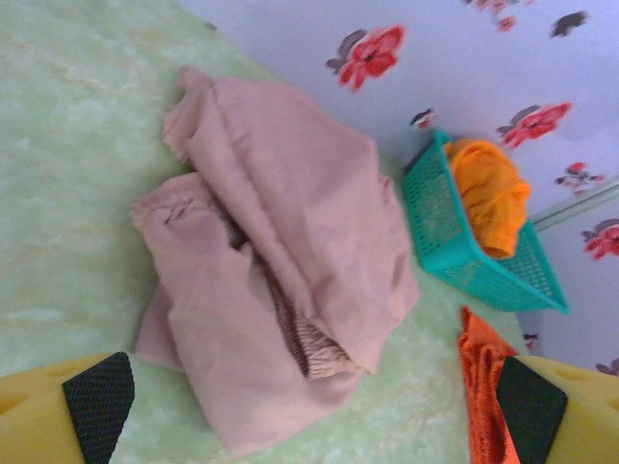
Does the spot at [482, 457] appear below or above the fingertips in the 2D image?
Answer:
below
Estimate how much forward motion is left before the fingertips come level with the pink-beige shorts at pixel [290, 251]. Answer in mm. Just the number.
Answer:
178
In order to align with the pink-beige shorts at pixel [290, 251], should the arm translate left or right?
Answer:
left
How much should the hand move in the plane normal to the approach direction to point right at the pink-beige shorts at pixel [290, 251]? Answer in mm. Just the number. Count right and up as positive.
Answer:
(-19, -83)
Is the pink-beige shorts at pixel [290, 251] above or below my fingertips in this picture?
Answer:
above
